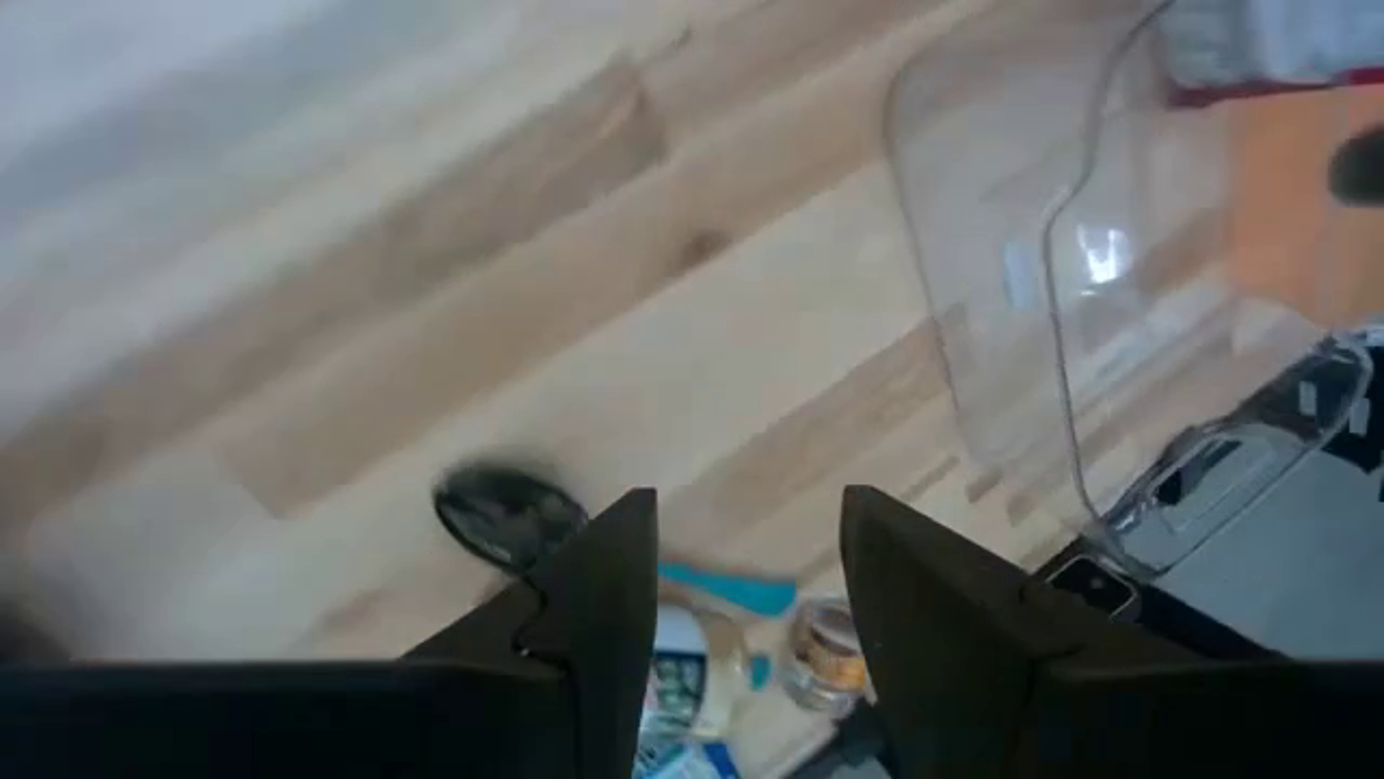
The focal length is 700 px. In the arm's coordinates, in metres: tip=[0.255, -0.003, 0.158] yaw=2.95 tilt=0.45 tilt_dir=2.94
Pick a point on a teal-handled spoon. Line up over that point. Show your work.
Teal-handled spoon: at (725, 591)
Where the gripper would land: (519, 300)
Gap right in the picture ≈ 0.090 m
Gap up in the picture ≈ -0.160 m
Picture right, in the arm's axes = (cos(yaw), sin(yaw)) = (cos(2.95), sin(2.95)) = (-0.982, 0.190)
Picture up, in the arm's axes = (-sin(yaw), cos(yaw)) = (-0.190, -0.982)
Move = gap right × picture right + gap up × picture up = 0.090 × (-0.982, 0.190) + (-0.160) × (-0.190, -0.982) = (-0.058, 0.174) m
New position = tip + move = (0.255, -0.003) + (-0.058, 0.174) = (0.197, 0.171) m
Length of the move = √((-0.058)² + 0.174²) = 0.183 m
Lined up to begin with (within 0.02 m)? 0.183 ≥ 0.02, so no
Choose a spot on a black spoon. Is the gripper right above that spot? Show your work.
Black spoon: at (507, 511)
Where the gripper would land: (519, 300)
Gap right in the picture ≈ -0.013 m
Gap up in the picture ≈ -0.083 m
Picture right, in the arm's axes = (cos(yaw), sin(yaw)) = (cos(2.95), sin(2.95)) = (-0.982, 0.190)
Picture up, in the arm's axes = (-sin(yaw), cos(yaw)) = (-0.190, -0.982)
Move = gap right × picture right + gap up × picture up = -0.013 × (-0.982, 0.190) + (-0.083) × (-0.190, -0.982) = (0.029, 0.079) m
New position = tip + move = (0.255, -0.003) + (0.029, 0.079) = (0.284, 0.076) m
Length of the move = √(0.029² + 0.079²) = 0.084 m
Lined up (within 0.02 m)? 0.084 ≥ 0.02, so no
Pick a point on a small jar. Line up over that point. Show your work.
Small jar: at (824, 645)
Where the gripper would land: (519, 300)
Gap right in the picture ≈ 0.137 m
Gap up in the picture ≈ -0.193 m
Picture right, in the arm's axes = (cos(yaw), sin(yaw)) = (cos(2.95), sin(2.95)) = (-0.982, 0.190)
Picture up, in the arm's axes = (-sin(yaw), cos(yaw)) = (-0.190, -0.982)
Move = gap right × picture right + gap up × picture up = 0.137 × (-0.982, 0.190) + (-0.193) × (-0.190, -0.982) = (-0.098, 0.216) m
New position = tip + move = (0.255, -0.003) + (-0.098, 0.216) = (0.157, 0.213) m
Length of the move = √((-0.098)² + 0.216²) = 0.237 m
Lined up to begin with (within 0.02 m)? 0.237 ≥ 0.02, so no
